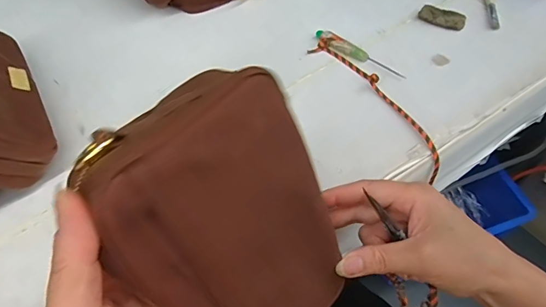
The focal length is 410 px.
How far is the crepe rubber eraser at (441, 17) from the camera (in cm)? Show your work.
Edge pixels: (418, 12), (465, 24)
True size ≈ 5.6 cm
Size in the image = √((465 − 418)² + (24 − 12)²) = 49 px
Distance = focal length × true size / size in the image = 410 × 5.6 / 49 = 46.9 cm
